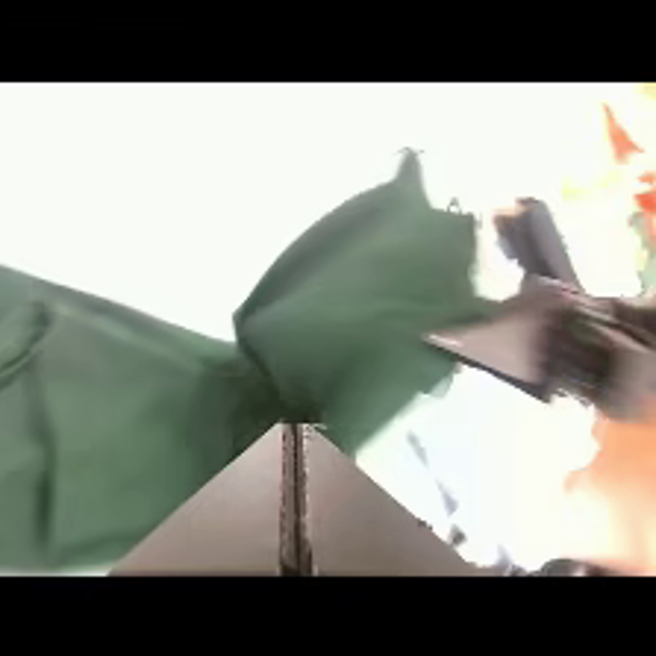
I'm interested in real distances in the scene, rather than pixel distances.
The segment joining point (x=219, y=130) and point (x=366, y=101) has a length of 25.4 centimetres.
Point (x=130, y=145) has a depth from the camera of 57.5 centimetres.
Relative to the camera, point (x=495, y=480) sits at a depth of 86.3 centimetres.
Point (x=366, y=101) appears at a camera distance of 85.4 centimetres.
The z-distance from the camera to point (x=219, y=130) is 66.6 centimetres.
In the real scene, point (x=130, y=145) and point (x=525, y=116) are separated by 66.1 centimetres, point to point.
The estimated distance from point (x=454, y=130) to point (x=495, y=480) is 44.4 centimetres.
